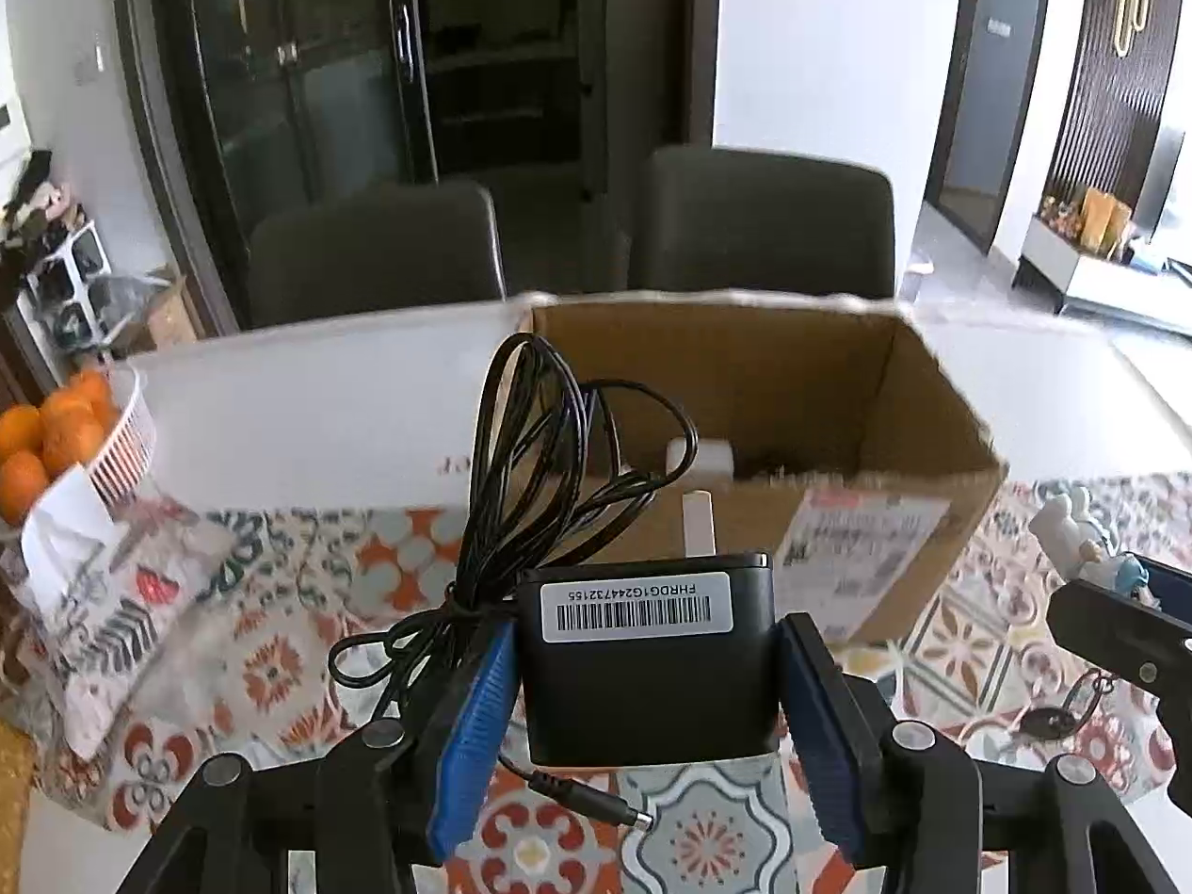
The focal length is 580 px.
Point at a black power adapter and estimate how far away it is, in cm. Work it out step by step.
Pixel: (645, 661)
Edges: (521, 672), (774, 653)
Size in pixels = sqrt((774 - 521)**2 + (672 - 653)**2) = 254 px
Real size ~ 5.1 cm
Depth = focal length * real size / size in pixels = 580 * 5.1 / 254 = 11.6 cm
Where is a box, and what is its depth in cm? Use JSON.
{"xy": [854, 491], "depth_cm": 22.6}
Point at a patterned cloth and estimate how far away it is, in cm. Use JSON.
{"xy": [734, 853], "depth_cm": 25.8}
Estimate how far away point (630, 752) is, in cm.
10.6
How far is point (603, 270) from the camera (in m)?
1.726
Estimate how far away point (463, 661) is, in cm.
9.8
